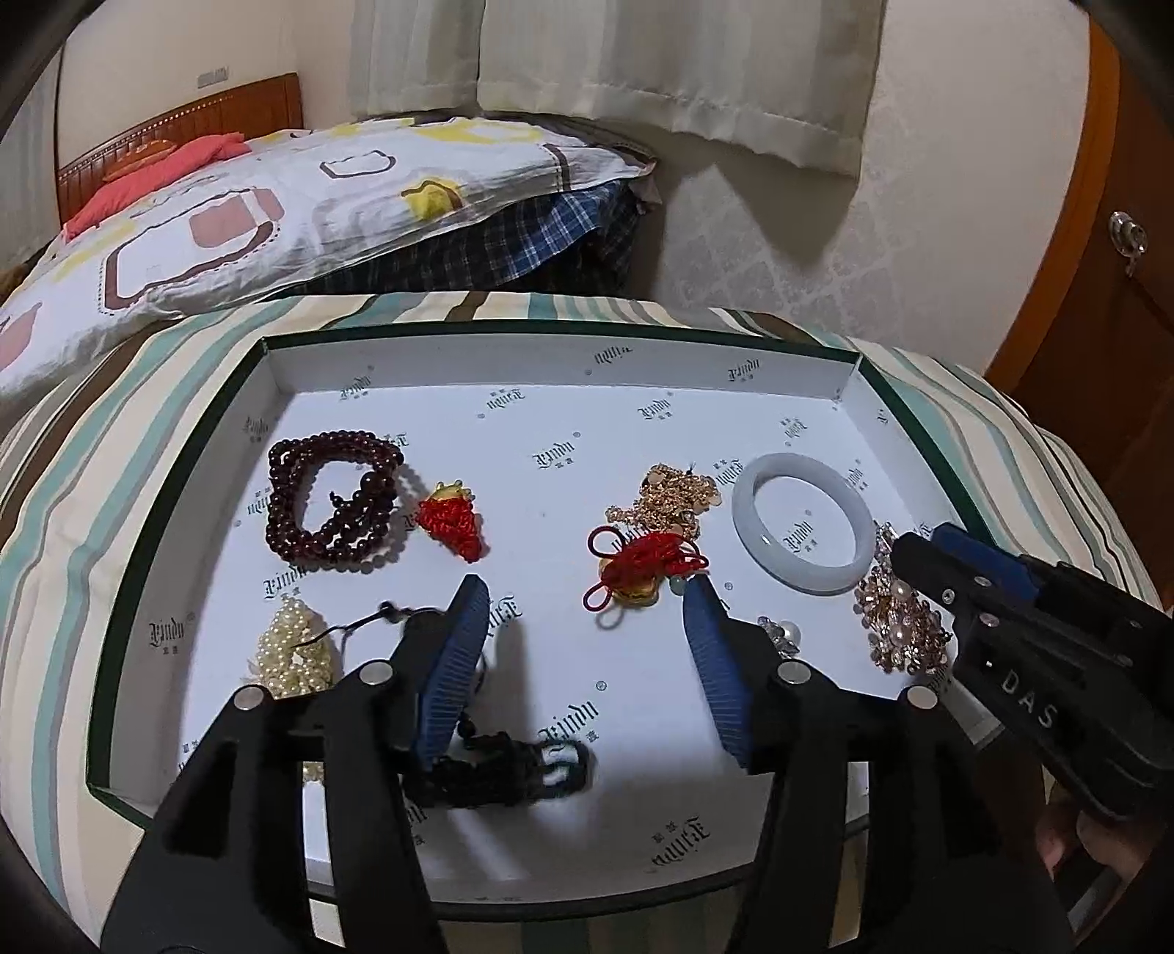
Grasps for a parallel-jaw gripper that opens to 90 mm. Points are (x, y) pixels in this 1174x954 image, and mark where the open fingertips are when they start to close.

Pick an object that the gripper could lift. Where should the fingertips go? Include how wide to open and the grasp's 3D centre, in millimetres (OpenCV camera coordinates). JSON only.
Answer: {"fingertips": [[244, 495], [437, 491]], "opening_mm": 87, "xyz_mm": [-98, 8, 154]}

